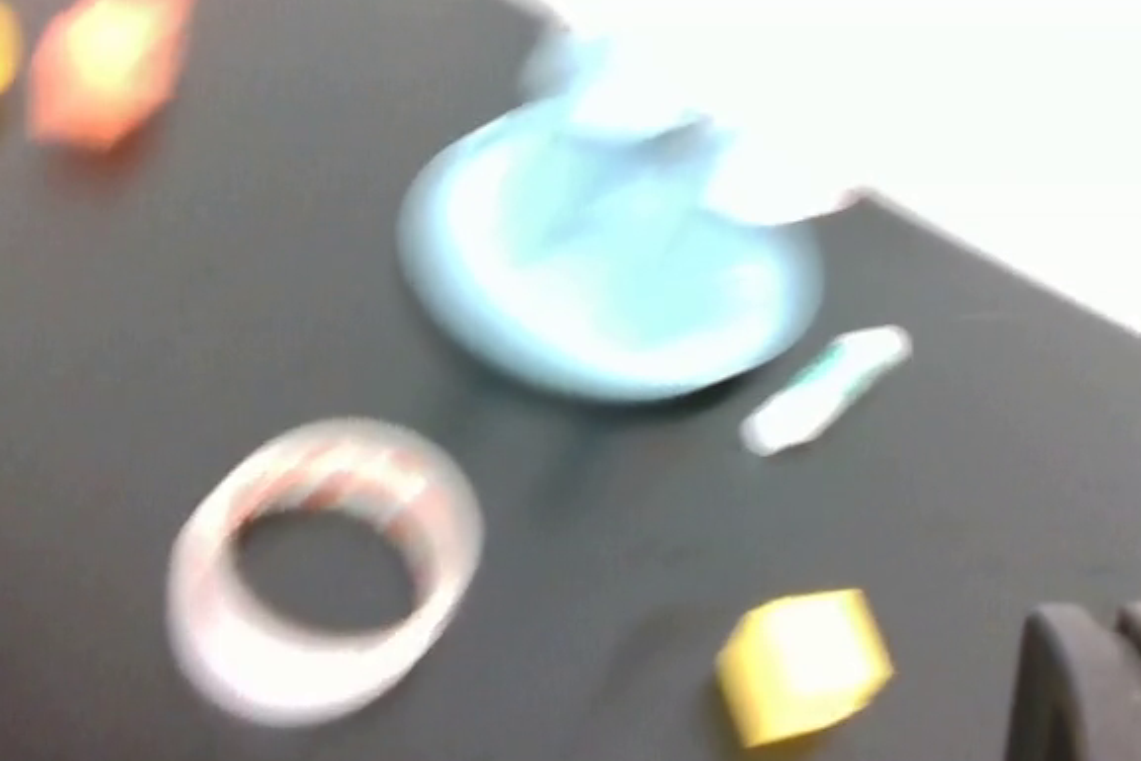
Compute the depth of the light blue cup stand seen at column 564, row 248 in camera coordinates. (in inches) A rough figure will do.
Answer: 21 in.
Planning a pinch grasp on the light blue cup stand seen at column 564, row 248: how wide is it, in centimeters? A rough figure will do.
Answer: 17 cm.
